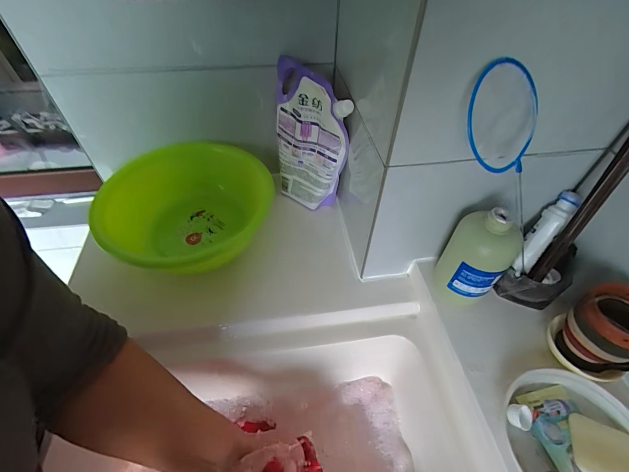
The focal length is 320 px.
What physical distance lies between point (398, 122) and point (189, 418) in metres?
0.397

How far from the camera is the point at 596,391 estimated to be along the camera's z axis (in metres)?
0.369

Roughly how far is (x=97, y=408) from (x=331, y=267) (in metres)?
0.525

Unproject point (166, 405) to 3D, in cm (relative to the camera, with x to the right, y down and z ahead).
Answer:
(-16.4, 18.8, 35.2)

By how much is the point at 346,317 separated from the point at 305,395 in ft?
0.574

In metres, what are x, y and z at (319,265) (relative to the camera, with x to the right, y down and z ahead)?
(0.013, 0.072, 0.780)

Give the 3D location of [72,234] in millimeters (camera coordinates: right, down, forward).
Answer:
(-577, -4, 757)

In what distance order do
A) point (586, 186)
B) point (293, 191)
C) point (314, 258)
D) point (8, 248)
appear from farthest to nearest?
point (314, 258) → point (293, 191) → point (586, 186) → point (8, 248)

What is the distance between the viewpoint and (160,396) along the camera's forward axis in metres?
0.351

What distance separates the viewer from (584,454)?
33.6 centimetres

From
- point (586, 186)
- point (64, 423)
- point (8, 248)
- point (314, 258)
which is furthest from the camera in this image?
point (314, 258)

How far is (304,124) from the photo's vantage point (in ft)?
1.760

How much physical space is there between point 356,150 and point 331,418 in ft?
1.502

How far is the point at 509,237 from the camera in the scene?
1.201 ft

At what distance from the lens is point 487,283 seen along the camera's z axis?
40.7 cm

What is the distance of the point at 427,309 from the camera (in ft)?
1.635

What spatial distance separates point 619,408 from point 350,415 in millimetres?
353

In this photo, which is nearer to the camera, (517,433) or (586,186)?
(517,433)

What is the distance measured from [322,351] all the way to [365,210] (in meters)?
0.298

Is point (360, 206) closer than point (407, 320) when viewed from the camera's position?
No

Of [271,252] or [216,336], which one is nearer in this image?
[216,336]

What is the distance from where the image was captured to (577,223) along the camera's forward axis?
0.398 meters

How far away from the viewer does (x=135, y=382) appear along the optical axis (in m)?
0.341
